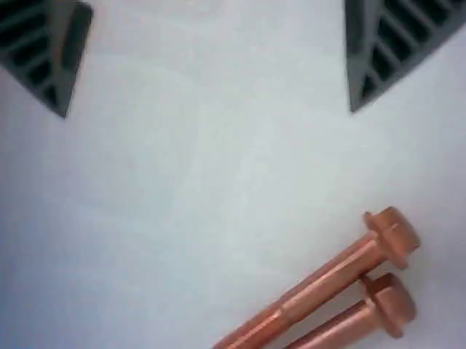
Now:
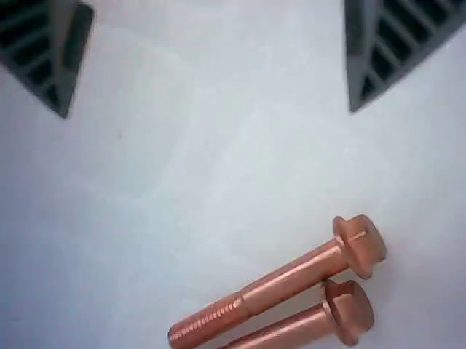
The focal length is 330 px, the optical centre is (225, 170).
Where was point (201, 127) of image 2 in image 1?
[185, 131]
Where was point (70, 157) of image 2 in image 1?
[62, 180]
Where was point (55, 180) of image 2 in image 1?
[52, 205]
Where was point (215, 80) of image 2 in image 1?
[192, 82]
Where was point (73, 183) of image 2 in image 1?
[69, 205]
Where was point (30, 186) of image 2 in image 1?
[29, 214]
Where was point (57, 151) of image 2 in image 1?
[49, 177]
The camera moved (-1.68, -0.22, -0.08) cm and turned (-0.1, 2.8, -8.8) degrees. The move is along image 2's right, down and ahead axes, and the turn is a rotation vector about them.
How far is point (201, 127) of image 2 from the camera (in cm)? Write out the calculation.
Match in image 1: (185, 131)
Lens distortion: small
With the camera's turn undone = (185, 131) rotated by (0.1, -2.8, 8.8) degrees = (175, 123)
Disparity in x = 175 - 201 = -26 px
Pixels from centre = 175 - 225 = -50 px
Depth = (focal length × move right - pixels from centre × move ahead) / disparity = (330 × (-1.68) - (-50) × (-0.08)) / (-26) = (-554.4 - 4) / (-26) = -558.4 / (-26) = 21.5 cm
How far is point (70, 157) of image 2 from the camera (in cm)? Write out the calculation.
Match in image 1: (62, 180)
Lens distortion: small
With the camera's turn undone = (62, 180) rotated by (0.1, -2.8, 8.8) degrees = (42, 153)
Disparity in x = 42 - 70 = -28 px
Pixels from centre = 42 - 225 = -183 px
Depth = (focal length × move right - pixels from centre × move ahead) / disparity = (330 × (-1.68) - (-183) × (-0.08)) / (-28) = (-554.4 - 14.64) / (-28) = -569.04 / (-28) = 20.3 cm
